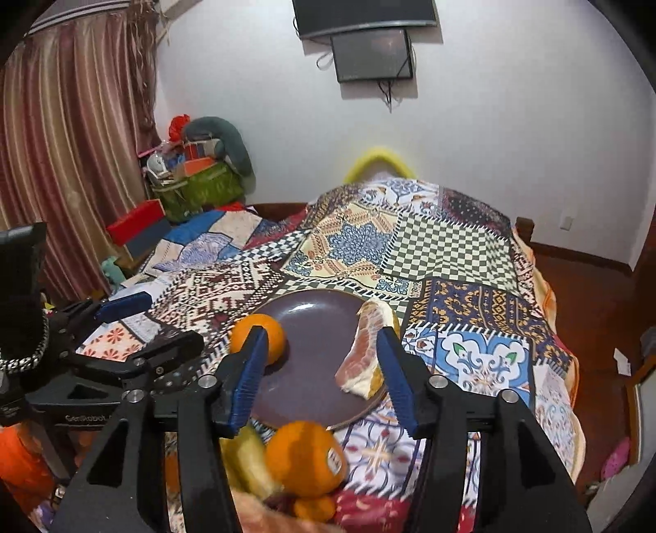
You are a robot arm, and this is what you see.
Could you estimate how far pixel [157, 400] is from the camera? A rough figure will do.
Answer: 7 cm
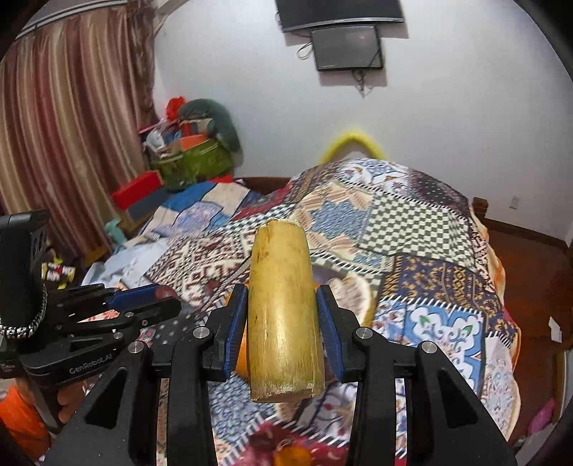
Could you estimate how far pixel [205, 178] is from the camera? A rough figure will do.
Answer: 121 cm
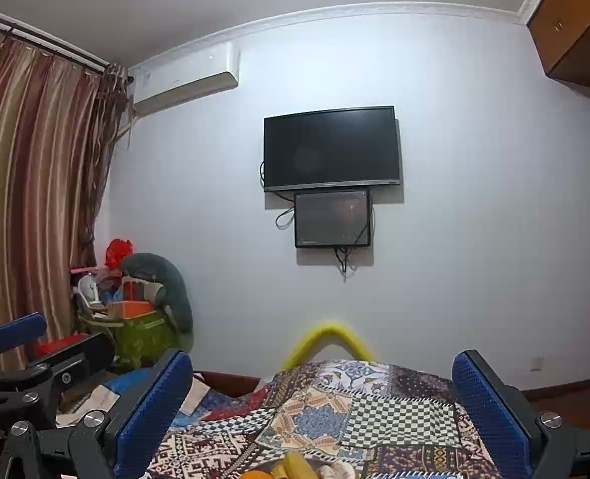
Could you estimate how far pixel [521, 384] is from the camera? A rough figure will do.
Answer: 133 cm
